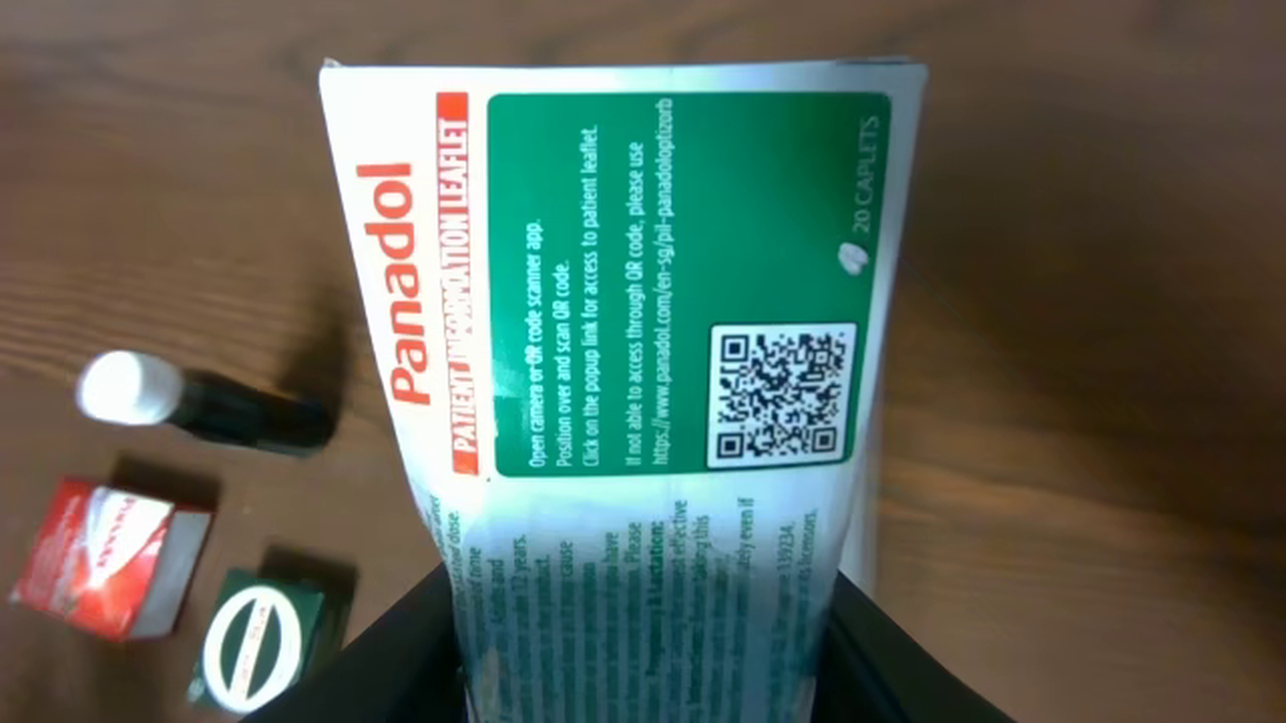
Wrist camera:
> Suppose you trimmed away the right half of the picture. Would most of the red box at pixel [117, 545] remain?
yes
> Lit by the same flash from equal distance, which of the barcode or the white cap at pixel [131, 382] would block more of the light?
the white cap
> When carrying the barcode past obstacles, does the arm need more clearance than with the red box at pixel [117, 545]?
no
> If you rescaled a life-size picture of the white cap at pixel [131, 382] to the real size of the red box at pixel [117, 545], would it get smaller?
no
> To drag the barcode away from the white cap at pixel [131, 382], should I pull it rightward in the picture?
yes
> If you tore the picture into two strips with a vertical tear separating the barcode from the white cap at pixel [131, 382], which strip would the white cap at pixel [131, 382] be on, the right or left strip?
left
